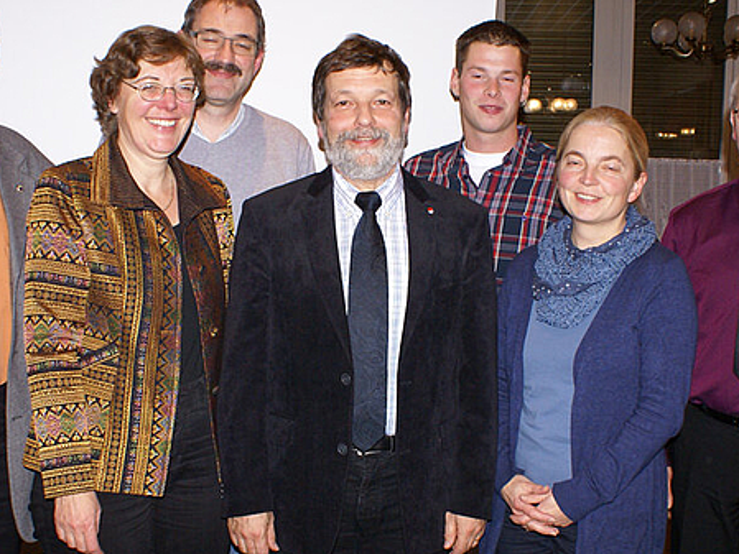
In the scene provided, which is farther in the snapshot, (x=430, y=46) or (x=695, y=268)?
(x=430, y=46)

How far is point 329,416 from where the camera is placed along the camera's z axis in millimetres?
1825

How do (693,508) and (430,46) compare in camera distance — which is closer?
(693,508)

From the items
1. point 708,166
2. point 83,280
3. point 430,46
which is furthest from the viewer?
point 708,166

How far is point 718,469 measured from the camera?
88.4 inches

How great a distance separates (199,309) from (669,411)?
119cm

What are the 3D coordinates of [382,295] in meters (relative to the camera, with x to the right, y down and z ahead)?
(0.03, 0.05, 1.88)

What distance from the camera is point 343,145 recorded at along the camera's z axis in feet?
6.34

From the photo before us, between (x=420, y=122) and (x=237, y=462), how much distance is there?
65.8 inches

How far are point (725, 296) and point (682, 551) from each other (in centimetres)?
78

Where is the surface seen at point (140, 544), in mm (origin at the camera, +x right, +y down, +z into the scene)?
(-569, 668, 1810)

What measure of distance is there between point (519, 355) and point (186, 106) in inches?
42.7

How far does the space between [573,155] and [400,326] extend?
0.65m

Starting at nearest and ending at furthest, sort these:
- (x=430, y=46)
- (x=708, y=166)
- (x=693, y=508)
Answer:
(x=693, y=508) < (x=430, y=46) < (x=708, y=166)

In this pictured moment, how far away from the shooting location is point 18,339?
6.36ft

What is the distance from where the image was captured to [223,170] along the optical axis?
253 cm

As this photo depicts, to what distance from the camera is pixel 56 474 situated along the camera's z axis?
5.46ft

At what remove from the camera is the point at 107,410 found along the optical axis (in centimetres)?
174

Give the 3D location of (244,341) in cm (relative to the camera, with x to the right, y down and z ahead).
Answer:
(-31, 16, 182)

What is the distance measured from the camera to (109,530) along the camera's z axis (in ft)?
5.77

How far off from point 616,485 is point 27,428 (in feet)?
4.99

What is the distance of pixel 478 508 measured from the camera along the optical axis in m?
1.90

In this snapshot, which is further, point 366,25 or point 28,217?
point 366,25
